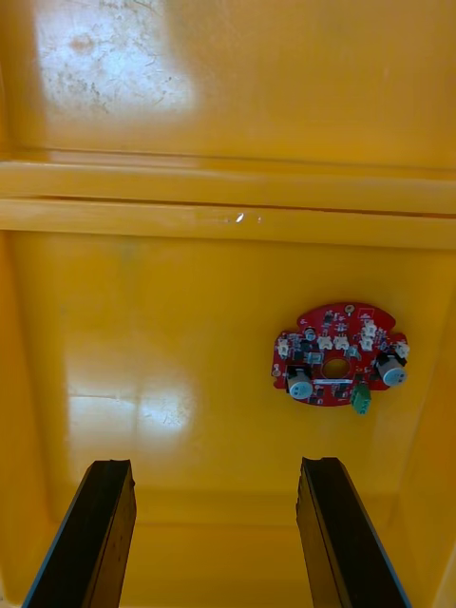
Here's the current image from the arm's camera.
> If you stretched a string from the surface at x=183, y=415 straight to the surface at x=356, y=194, how long would it be? Roughly is fine.
204 millimeters.
> How much distance lies between the surface at x=144, y=161 and the surface at x=275, y=111, point to point? Roughly is fine.
81 millimeters.
> What depth does the camera see the surface at x=144, y=161 at? Roughly is fine.
220 millimeters.
> whats closer to the camera the surface at x=275, y=111 or the surface at x=356, y=194
The surface at x=356, y=194.
> I'd like the distance from the camera to the surface at x=70, y=392. Roughly is fine.
282 millimeters.
> What's the z-distance of the surface at x=183, y=415 from the camera? Roughly is fine.
289 millimeters.
> Which is farther out, the surface at x=401, y=439 or the surface at x=27, y=145?
The surface at x=401, y=439.
